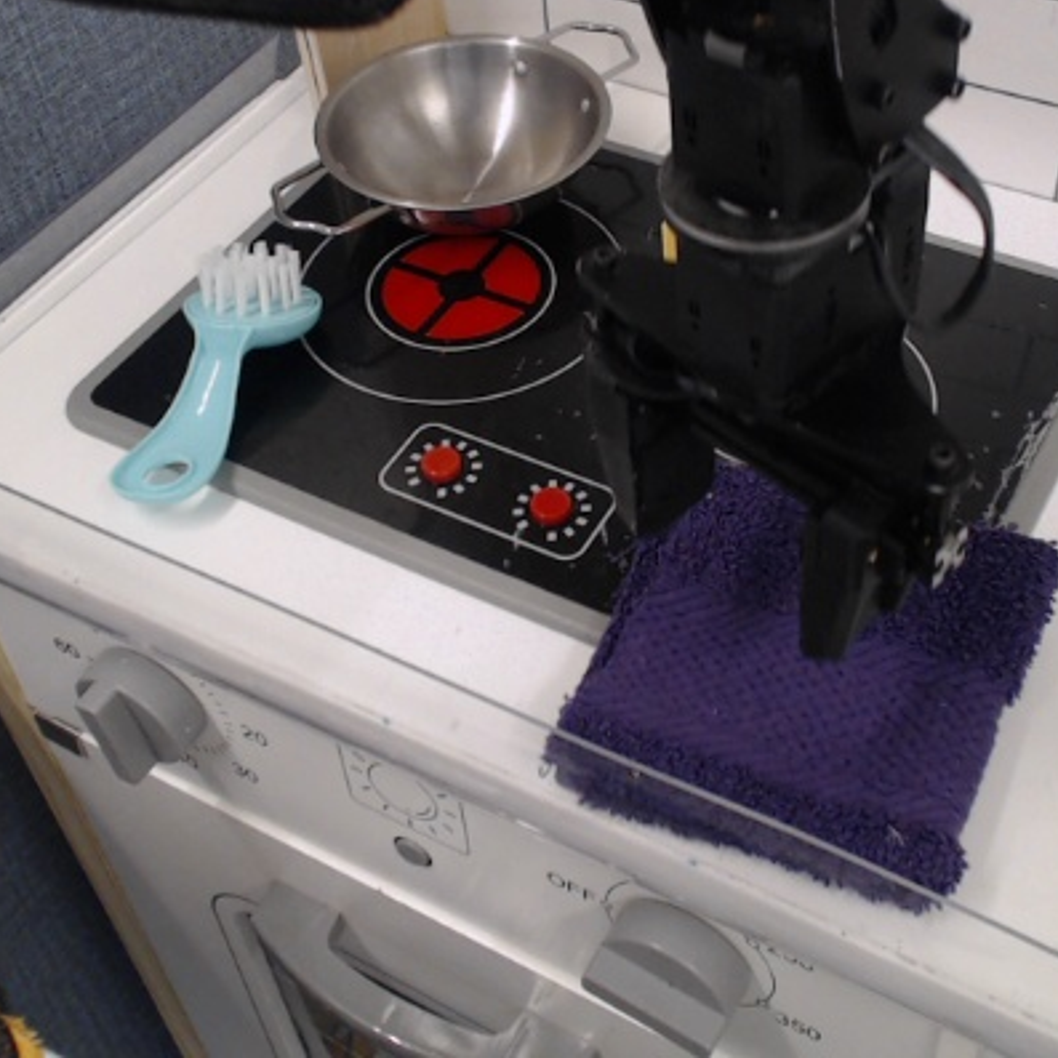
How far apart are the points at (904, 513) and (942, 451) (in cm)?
1.9
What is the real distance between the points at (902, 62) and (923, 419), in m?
0.073
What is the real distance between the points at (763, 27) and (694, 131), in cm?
2.5
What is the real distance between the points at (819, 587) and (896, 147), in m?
0.095
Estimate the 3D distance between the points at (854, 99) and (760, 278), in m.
0.042
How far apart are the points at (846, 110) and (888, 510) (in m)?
0.085
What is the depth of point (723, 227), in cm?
28.9
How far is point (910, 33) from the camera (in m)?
0.275
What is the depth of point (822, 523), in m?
0.321
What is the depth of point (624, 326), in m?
0.357
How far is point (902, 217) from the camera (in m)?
0.318
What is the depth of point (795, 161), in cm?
28.0
